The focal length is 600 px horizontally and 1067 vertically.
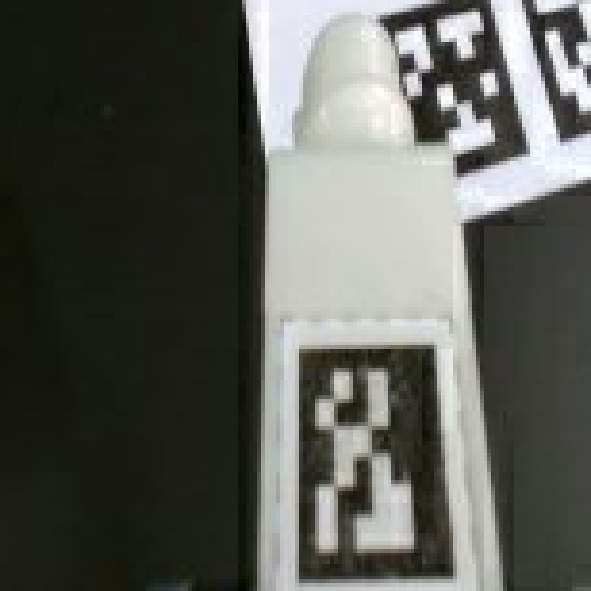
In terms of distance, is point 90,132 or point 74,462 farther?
point 90,132

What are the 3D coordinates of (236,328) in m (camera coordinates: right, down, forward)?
(-0.020, 0.006, 0.209)

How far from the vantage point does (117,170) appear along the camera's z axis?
0.226 metres

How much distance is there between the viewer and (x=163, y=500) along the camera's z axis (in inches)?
7.63

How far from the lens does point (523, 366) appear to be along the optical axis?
0.206 meters

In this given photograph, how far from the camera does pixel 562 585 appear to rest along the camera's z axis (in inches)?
7.35

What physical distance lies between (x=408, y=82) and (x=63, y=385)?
0.460ft

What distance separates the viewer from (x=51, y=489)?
0.640 feet

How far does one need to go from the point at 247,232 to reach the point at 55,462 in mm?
75

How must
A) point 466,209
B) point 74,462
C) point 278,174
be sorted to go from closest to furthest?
1. point 278,174
2. point 74,462
3. point 466,209

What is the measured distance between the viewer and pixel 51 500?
7.64 inches

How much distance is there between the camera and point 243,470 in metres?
0.196

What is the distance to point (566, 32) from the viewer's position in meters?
0.245

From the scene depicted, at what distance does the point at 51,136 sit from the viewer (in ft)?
0.753

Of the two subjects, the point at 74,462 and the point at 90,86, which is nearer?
the point at 74,462

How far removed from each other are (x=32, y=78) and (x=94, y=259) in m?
0.052

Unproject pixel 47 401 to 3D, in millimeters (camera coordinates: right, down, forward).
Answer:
(-80, 19, 203)

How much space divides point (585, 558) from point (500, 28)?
0.123 meters

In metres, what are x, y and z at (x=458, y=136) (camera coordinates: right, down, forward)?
(0.063, -0.035, 0.231)

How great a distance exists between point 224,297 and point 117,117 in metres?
0.059

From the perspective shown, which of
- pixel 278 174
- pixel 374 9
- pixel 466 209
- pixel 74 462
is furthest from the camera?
pixel 374 9

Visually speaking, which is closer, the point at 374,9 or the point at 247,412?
the point at 247,412

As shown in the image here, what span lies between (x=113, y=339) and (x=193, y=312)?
0.027 meters
